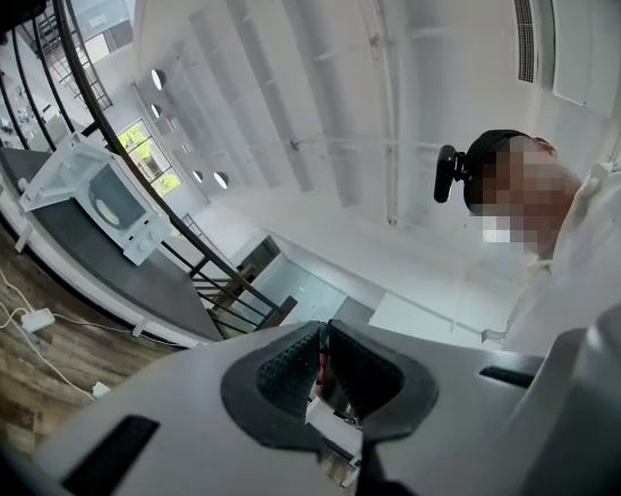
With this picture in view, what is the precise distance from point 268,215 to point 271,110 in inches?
107.13

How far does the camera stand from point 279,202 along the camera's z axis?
5027 mm

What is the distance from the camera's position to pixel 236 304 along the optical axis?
17.515ft

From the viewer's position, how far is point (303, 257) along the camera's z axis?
5192 millimetres

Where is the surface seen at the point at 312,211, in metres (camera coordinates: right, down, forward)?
(0.037, -0.928, 4.253)

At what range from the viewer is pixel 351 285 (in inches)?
169.54

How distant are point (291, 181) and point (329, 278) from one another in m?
3.053

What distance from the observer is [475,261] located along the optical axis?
207.9cm

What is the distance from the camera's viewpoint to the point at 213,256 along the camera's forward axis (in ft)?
5.310

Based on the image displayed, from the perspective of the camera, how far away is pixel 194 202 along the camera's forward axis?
23.536 feet

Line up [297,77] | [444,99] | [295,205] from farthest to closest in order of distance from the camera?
[295,205]
[297,77]
[444,99]

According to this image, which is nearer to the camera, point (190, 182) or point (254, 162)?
point (254, 162)

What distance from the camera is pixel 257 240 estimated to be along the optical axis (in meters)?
5.016

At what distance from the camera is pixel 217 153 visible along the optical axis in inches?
231.62

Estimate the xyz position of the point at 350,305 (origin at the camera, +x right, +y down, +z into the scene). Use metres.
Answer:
(1.068, 1.560, 4.458)

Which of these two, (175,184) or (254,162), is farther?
(175,184)

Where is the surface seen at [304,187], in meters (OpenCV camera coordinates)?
(-0.190, -1.699, 4.632)

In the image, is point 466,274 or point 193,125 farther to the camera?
point 193,125

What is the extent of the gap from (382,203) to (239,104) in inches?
183.00

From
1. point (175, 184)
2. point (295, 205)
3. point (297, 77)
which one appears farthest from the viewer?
point (175, 184)

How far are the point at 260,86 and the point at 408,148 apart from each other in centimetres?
337.7

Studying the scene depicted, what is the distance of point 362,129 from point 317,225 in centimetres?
217.1

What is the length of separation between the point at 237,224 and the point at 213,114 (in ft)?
12.635
